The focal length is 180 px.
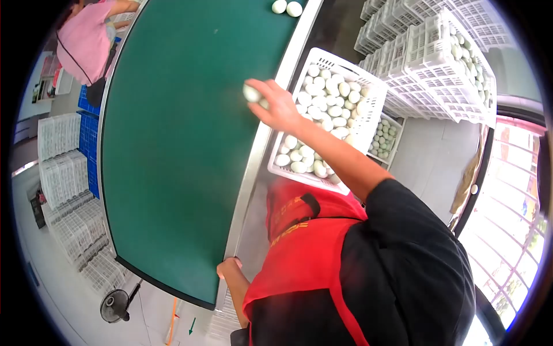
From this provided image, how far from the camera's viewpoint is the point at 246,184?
0.512 metres

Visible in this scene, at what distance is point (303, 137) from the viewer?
38.2 centimetres

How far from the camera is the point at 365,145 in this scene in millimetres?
587

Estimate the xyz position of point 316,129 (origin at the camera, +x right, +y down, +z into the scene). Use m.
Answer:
(0.075, -0.101, 0.368)

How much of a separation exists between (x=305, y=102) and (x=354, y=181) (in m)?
0.388

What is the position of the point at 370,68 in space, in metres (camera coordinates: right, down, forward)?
(0.544, -0.667, 0.840)

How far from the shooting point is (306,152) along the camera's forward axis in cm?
62.8

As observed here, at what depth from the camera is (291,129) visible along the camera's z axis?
0.380 metres

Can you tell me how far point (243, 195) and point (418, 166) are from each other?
109.1 cm

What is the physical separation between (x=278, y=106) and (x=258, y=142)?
0.460 feet

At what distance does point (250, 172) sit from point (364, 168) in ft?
1.004

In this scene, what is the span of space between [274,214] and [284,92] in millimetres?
420

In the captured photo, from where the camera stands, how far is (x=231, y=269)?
1.779 ft

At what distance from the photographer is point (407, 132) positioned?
106.2 centimetres

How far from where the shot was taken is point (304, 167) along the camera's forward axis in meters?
0.646

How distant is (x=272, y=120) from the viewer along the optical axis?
0.378 m

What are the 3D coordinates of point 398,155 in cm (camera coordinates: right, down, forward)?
(87.2, -15.9, 110.7)
